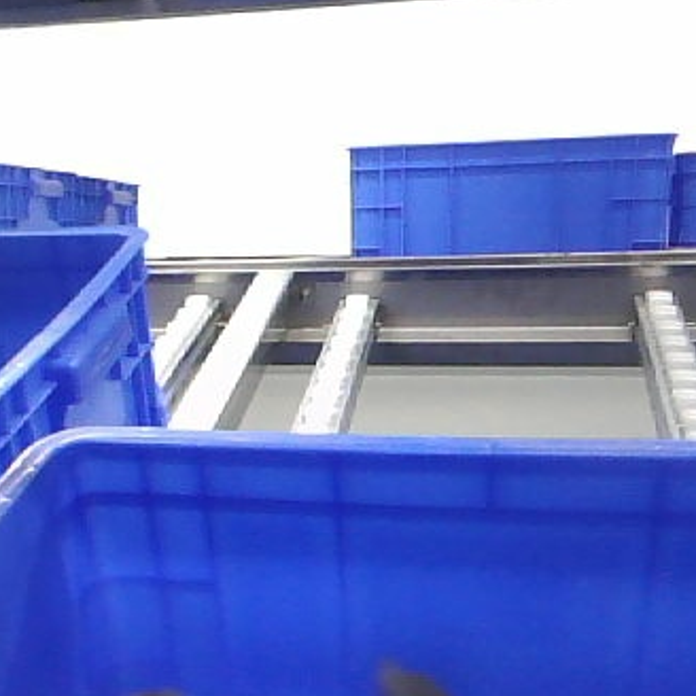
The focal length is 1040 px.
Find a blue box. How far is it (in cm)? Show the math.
Location: (554, 192)
Edge pixels: (353, 203), (669, 191)
Size in the image = √((669 − 353)² + (203 − 191)²) = 316 px
Physical size ≈ 41.6 cm
Depth = focal length × physical size / size in the image = 1040 × 41.6 / 316 = 136.9 cm
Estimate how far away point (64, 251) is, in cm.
80.3
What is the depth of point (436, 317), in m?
1.121
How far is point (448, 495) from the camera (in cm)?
46.8
